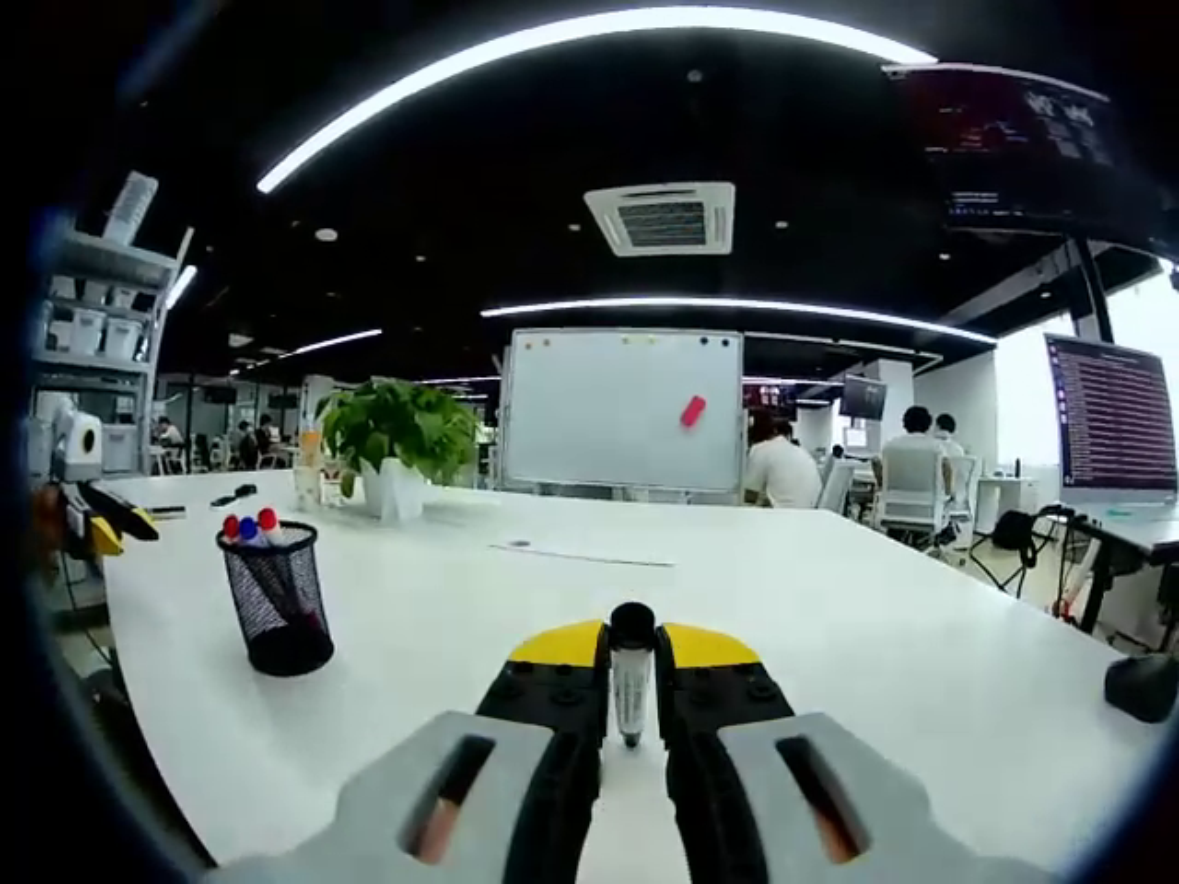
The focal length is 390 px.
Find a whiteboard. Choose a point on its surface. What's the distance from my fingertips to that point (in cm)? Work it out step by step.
Where the fingertips would meet: at (651, 609), depth ≈ 12.8 cm
Whiteboard: at (621, 411), depth ≈ 143.4 cm
Ahead = object depth − fingertip depth = 143.4 − 12.8 = 130.6 cm
Right of the fingertips ≈ 0.0 cm
Down from the fingertips ≈ -19.7 cm
Distance = √(ahead² + right² + down²) = √(130.6² + 0.0² + (-19.7)²) = 132.1 cm
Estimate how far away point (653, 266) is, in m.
3.365
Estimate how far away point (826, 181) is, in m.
1.819
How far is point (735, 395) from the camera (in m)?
1.363
